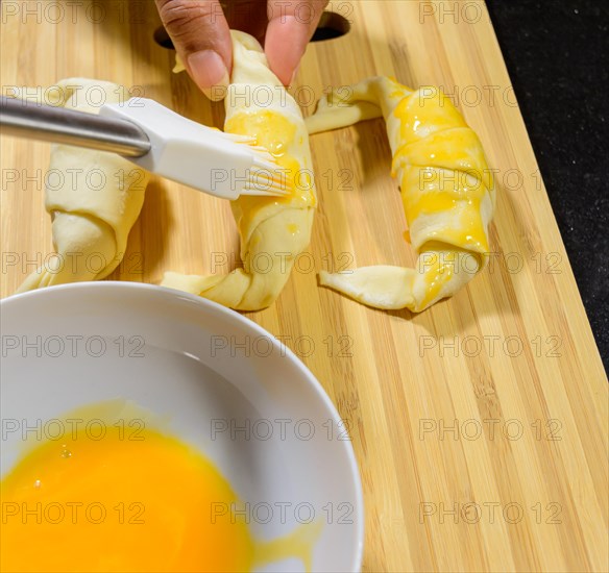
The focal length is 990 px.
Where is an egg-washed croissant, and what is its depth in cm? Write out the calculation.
Position in the image: (263, 215)
Edges: (252, 308), (259, 44)
Apparent size = sqrt((259 - 252)^2 + (308 - 44)^2) = 264 px
Actual size: about 10.3 cm
Distance = focal length * actual size / apparent size = 990 * 10.3 / 264 = 38.6 cm
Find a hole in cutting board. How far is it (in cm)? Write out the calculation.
Position in the image: (320, 34)
Edges: (155, 39), (349, 26)
Apparent size = sqrt((349 - 155)^2 + (39 - 26)^2) = 194 px
Actual size: about 8.9 cm
Distance = focal length * actual size / apparent size = 990 * 8.9 / 194 = 45.4 cm
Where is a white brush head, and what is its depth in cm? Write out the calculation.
Position in the image: (199, 152)
Edges: (101, 108), (287, 192)
Apparent size = sqrt((287 - 101)^2 + (192 - 108)^2) = 204 px
Actual size: about 6.9 cm
Distance = focal length * actual size / apparent size = 990 * 6.9 / 204 = 33.5 cm
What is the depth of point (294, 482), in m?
0.34
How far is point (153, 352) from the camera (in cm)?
35.9
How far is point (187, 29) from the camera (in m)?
0.39
